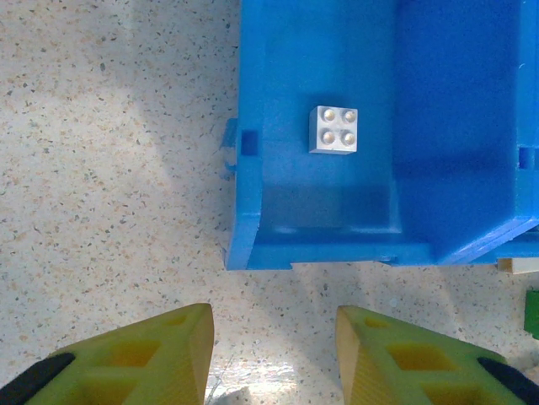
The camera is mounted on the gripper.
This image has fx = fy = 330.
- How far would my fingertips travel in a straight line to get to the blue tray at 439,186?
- About 0.172 m from the blue tray at 439,186.
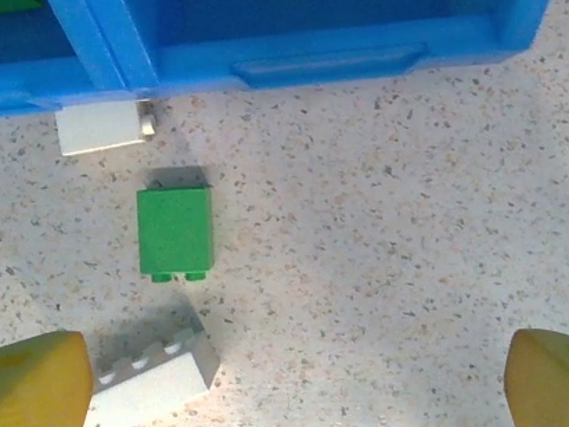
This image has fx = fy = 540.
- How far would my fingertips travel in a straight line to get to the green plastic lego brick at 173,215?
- About 0.161 m from the green plastic lego brick at 173,215.
